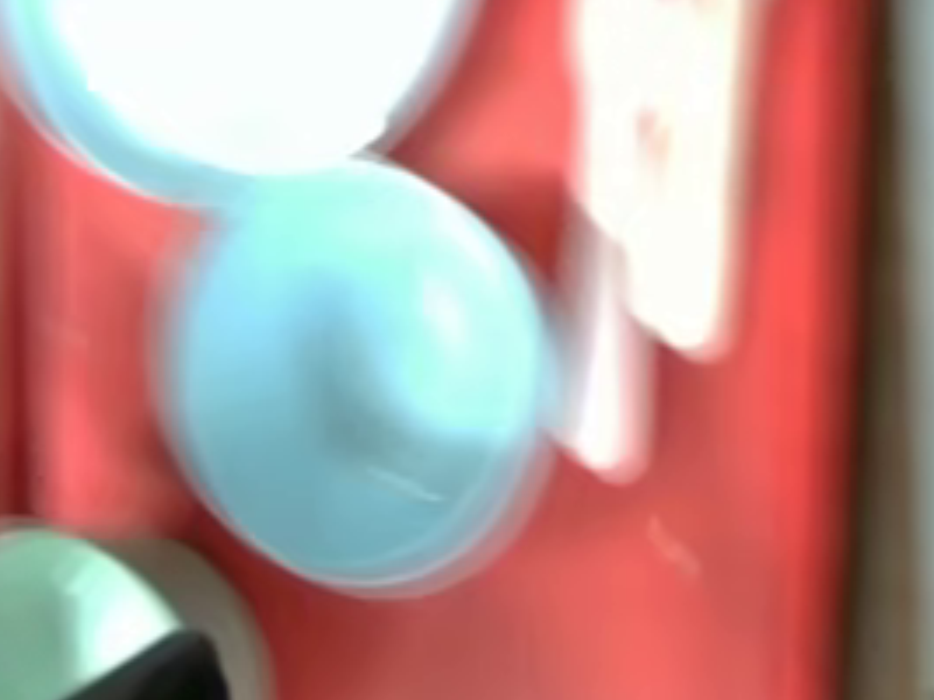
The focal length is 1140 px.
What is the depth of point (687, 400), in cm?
33.0
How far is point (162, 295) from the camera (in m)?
0.39
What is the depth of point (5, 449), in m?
0.41
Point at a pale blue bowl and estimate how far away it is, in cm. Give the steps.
Pixel: (355, 330)
Edges: (180, 287), (540, 467)
Size in the image = √((540 − 180)² + (467 − 287)²) = 402 px
True size ≈ 11.8 cm
Distance = focal length × true size ÷ size in the image = 1140 × 11.8 ÷ 402 = 33.5 cm
